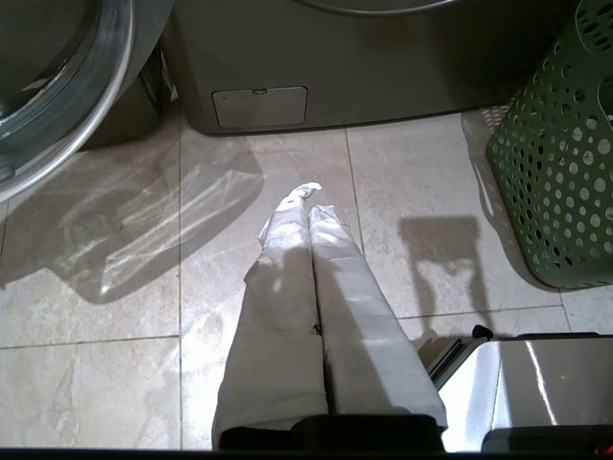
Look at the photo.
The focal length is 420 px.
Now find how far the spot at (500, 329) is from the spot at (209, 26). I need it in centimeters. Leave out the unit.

68.1

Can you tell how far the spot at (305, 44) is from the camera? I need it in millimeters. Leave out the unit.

620

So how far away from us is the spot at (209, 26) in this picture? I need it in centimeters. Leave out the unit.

56.1

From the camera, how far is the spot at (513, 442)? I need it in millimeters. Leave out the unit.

450

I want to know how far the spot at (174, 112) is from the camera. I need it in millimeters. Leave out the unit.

840

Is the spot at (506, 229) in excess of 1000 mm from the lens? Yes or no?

no

